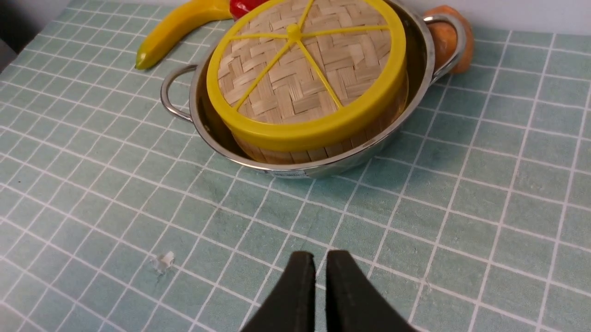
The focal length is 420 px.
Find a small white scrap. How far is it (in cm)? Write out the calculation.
Position in the image: (163, 261)
Edges: (153, 267), (174, 259)
Apparent size = sqrt((174 - 153)^2 + (267 - 259)^2) = 22 px
Physical size: about 2.5 cm
Depth = focal length * physical size / apparent size = 420 * 2.5 / 22 = 47.7 cm
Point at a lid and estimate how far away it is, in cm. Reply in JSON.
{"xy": [300, 89], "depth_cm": 41.6}
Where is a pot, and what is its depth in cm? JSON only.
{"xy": [202, 115], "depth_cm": 47.0}
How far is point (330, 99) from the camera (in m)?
0.406
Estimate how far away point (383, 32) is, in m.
0.438
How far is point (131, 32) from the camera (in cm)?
72.0
